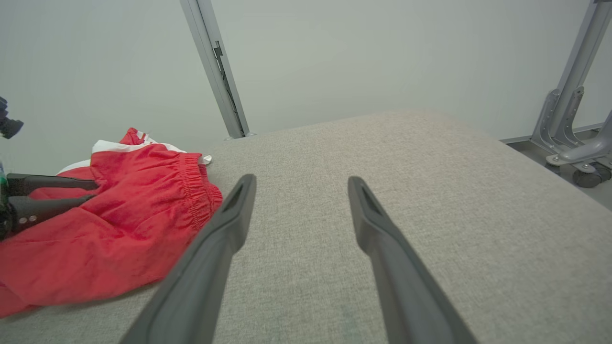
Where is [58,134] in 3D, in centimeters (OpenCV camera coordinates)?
(-71.1, -10.0, 64.3)

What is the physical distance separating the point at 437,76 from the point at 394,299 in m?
0.749

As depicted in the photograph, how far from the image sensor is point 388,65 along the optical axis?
62.7cm

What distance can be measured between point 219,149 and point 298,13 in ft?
1.283

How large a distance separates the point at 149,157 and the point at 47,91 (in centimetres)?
64.0

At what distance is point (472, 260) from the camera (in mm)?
169

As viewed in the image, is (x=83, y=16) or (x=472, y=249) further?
(x=83, y=16)

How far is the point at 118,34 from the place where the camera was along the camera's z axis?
0.531m

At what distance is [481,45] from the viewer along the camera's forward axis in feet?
2.005

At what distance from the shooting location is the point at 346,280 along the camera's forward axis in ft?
0.560

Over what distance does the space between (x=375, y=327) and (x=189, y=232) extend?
6.35 inches

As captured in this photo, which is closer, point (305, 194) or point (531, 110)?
point (305, 194)

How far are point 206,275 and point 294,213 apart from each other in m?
0.168

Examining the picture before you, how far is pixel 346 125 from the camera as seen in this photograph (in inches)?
15.56

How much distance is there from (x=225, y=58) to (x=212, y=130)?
0.672 ft

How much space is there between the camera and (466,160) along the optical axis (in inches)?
10.44

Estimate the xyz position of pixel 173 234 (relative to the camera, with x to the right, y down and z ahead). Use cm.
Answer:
(-11.0, 5.5, 19.5)

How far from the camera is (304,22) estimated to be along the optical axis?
1.822ft

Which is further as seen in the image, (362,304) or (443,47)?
(443,47)

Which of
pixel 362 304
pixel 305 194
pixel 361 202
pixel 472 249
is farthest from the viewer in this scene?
pixel 305 194

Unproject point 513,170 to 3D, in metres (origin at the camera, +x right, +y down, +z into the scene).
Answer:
(0.223, 0.001, 0.243)

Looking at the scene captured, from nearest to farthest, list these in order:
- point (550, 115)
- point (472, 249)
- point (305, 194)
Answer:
point (472, 249), point (305, 194), point (550, 115)

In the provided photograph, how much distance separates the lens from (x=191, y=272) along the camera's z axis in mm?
61
